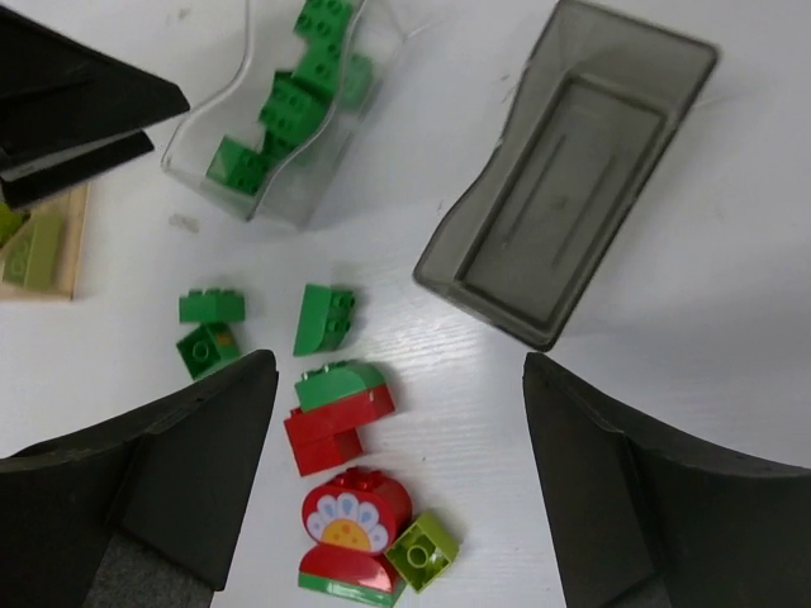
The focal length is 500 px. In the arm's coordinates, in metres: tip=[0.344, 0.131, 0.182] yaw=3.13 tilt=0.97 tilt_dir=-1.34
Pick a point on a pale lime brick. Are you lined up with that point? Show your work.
Pale lime brick: at (32, 247)
Spot straight below the gripper: (498, 345)
Offset right in the image ≈ -0.354 m
Offset up in the image ≈ 0.071 m
Image right, in the arm's axes = (cos(yaw), sin(yaw)) = (cos(3.13), sin(3.13)) = (-1.000, 0.012)
Image up, in the arm's axes = (-sin(yaw), cos(yaw)) = (-0.012, -1.000)
Move = offset right × image right + offset up × image up = -0.354 × (-1.000, 0.012) + 0.071 × (-0.012, -1.000) = (0.353, -0.075) m
Goal = tip + move = (0.344, 0.131) + (0.353, -0.075) = (0.697, 0.056) m
Distance to move = √(0.353² + (-0.075)²) = 0.361 m
Lined up (within 0.02 m)? 0.361 ≥ 0.02, so no
